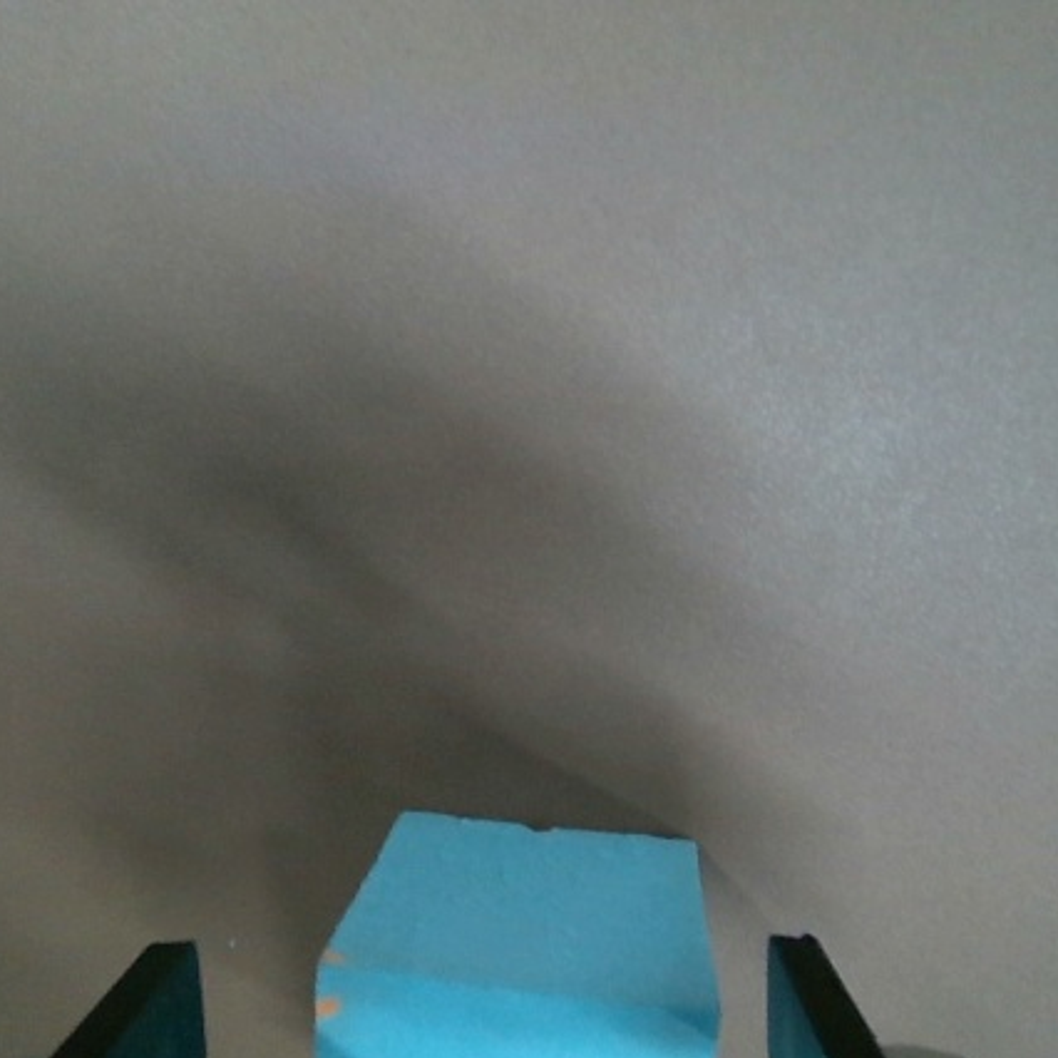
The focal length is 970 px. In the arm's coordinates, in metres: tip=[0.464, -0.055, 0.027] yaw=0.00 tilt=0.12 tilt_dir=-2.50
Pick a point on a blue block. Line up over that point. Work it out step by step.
Blue block: at (520, 1004)
Where the gripper would land: (486, 949)
Offset right in the image: about 0.009 m
Offset up in the image: about 0.007 m (measured parallel to the ground, though from here the point appears below the landing spot)
Image right, in the arm's axes = (cos(yaw), sin(yaw)) = (cos(0.00), sin(0.00)) = (1.000, 0.000)
Image up, in the arm's axes = (-sin(yaw), cos(yaw)) = (0.000, 1.000)
Move = offset right * image right + offset up * image up = 0.009 * (1.000, 0.000) + 0.007 * (0.000, 1.000) = (0.009, 0.007) m
Target = tip + move = (0.464, -0.055) + (0.009, 0.007) = (0.473, -0.048) m
Length of the move = sqrt(0.009^2 + 0.007^2) = 0.011 m
Lined up already (within 0.02 m)? 0.011 < 0.02, so yes
